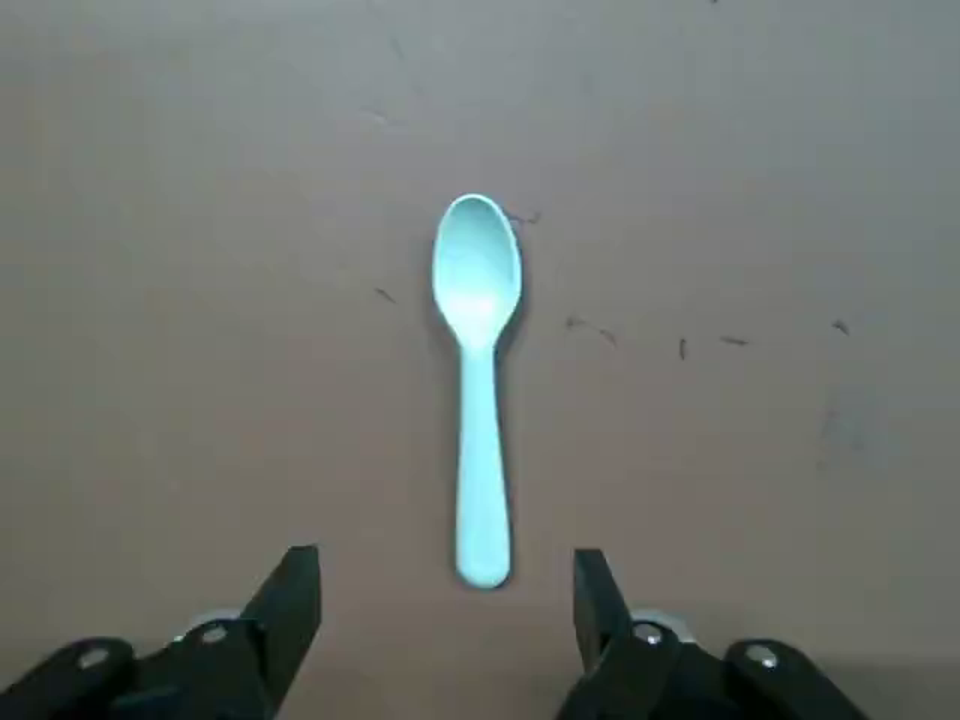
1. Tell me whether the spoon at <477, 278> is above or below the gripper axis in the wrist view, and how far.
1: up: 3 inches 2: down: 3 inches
1
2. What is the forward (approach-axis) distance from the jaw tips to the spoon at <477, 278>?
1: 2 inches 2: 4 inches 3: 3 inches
3
